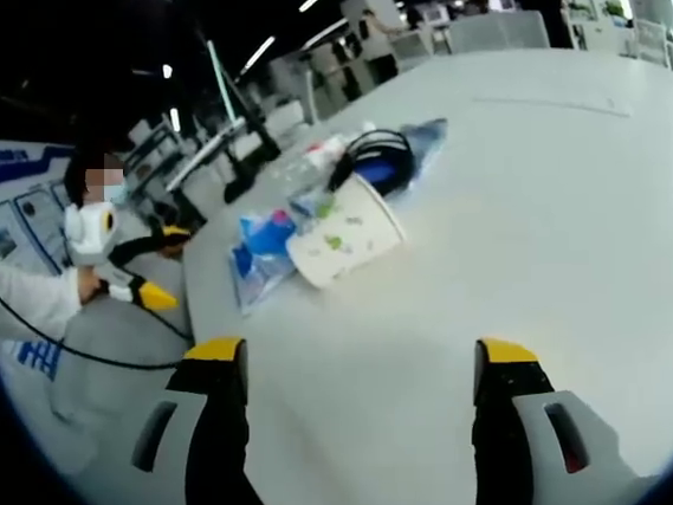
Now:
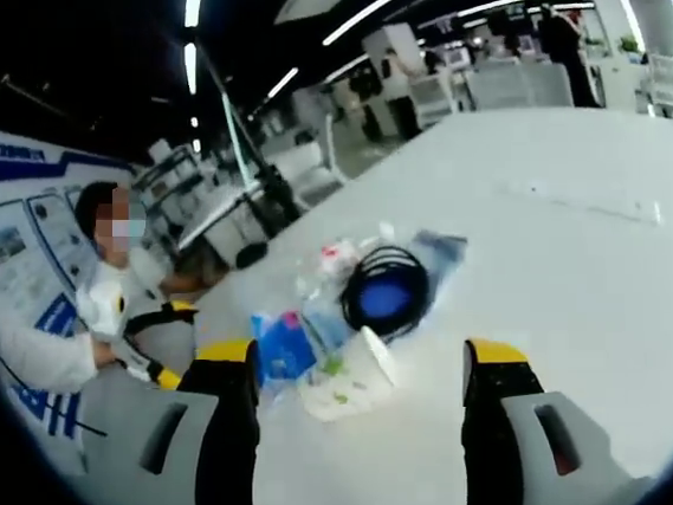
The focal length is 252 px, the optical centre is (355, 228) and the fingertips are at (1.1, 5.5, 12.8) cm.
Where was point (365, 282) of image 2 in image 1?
[354, 166]
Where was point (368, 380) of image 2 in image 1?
[363, 212]
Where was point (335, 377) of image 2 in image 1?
[326, 219]
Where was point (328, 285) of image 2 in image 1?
[316, 178]
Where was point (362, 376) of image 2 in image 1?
[356, 209]
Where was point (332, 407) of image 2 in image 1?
[325, 255]
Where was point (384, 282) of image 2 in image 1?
[372, 164]
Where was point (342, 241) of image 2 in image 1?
[328, 139]
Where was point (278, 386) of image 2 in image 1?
[268, 268]
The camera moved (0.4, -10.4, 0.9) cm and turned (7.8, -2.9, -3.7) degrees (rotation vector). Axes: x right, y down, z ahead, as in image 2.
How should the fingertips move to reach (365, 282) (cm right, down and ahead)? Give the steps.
Match in image 1: (354, 166)
Lens distortion: small
Without the rotation = (354, 166) rotated by (-7.8, 2.9, 3.7) degrees = (369, 202)
Parallax in y = 202 - 282 = -80 px
Pixels from centre = 202 - 228 = -26 px
Depth = (focal length * move down - pixels from centre * move ahead) / parallax = (252 * (-10.4) - (-26) * 0.9) / (-80) = (-2620.8 - (-23.4)) / (-80) = -2597.4 / (-80) = 32.5 cm
Right of the camera ≈ 1.4 cm
Down from the camera ≈ 7.1 cm
Offset = (right, down, depth) - fingertips = (1.4, 7.1, 32.5) - (1.1, 5.5, 12.8) = (0.3, 1.6, 19.7) cm
Would closing now pinch that exact spot? no
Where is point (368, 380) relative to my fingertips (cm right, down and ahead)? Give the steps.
Match in image 1: (363, 212)
Lens distortion: too large to triangulate
Estimated depth ≈ 16.1 cm
Right of the camera ≈ 1.0 cm
Down from the camera ≈ 11.2 cm
Offset = (right, down, depth) - fingertips = (1.0, 11.2, 16.1) - (1.1, 5.5, 12.8) = (-0.1, 5.7, 3.3) cm
Would closing now pinch that exact spot? no
